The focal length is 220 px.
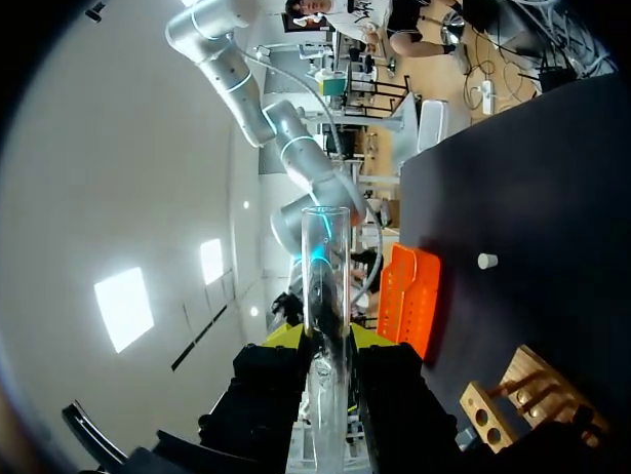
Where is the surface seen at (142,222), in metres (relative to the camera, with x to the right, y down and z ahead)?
(-1.629, -0.156, 1.563)

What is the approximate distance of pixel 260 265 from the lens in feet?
17.548

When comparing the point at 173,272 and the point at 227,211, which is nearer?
the point at 173,272

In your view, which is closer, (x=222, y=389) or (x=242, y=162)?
(x=222, y=389)

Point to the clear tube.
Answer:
[326, 285]

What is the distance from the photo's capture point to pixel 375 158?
363.8cm

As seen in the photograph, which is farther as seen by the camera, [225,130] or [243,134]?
[243,134]

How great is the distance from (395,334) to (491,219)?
0.414 m

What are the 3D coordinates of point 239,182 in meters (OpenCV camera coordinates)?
(-1.468, -1.063, 3.944)

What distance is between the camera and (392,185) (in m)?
2.764

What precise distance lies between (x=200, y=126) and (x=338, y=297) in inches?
129.58

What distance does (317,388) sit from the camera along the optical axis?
0.093 metres

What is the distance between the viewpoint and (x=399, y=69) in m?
2.055

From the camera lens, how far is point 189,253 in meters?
2.433

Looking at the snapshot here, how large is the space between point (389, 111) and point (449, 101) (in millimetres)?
1439

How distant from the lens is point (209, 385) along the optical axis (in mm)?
2306

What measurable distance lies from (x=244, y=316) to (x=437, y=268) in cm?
426.0

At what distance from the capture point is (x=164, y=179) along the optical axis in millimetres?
1883
